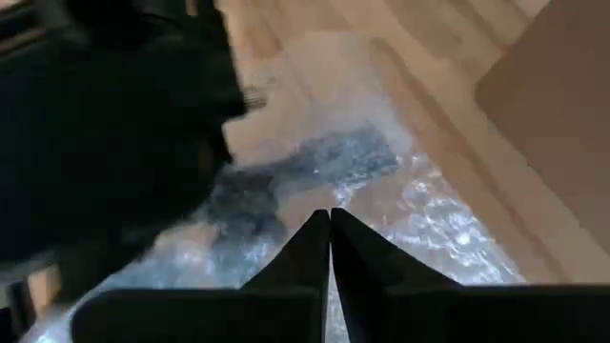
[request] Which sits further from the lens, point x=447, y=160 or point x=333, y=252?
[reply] Point x=447, y=160
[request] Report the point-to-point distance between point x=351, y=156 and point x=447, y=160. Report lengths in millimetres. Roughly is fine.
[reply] 94 millimetres
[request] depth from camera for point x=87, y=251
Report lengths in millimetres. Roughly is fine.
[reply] 113 millimetres
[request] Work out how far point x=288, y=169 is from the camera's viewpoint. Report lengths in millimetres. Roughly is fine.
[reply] 304 millimetres
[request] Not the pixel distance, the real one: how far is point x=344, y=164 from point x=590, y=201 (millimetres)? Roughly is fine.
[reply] 214 millimetres
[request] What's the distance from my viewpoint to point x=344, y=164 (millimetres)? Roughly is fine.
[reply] 304 millimetres
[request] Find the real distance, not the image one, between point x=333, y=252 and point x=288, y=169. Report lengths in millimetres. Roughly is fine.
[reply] 212 millimetres
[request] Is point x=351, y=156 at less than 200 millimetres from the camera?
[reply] No
